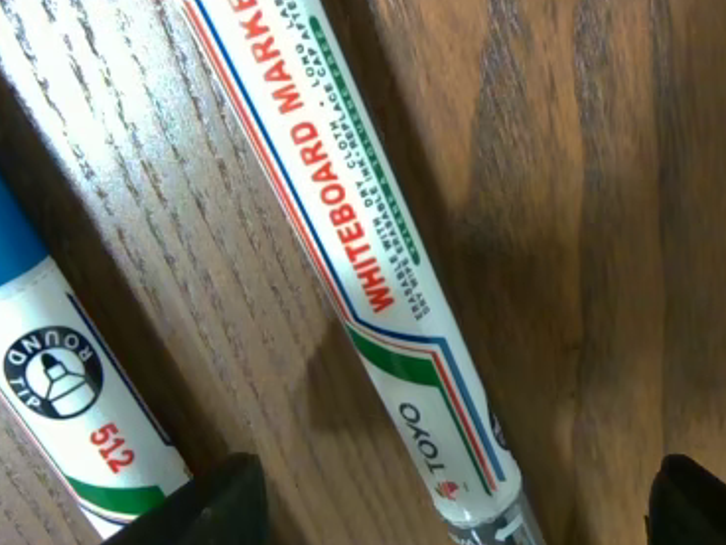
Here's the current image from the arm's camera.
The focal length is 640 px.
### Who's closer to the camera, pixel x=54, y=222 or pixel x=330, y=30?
Closer: pixel x=330, y=30

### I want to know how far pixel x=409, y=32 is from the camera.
8.7 cm.

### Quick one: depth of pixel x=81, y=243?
Estimated at 10.0 cm.

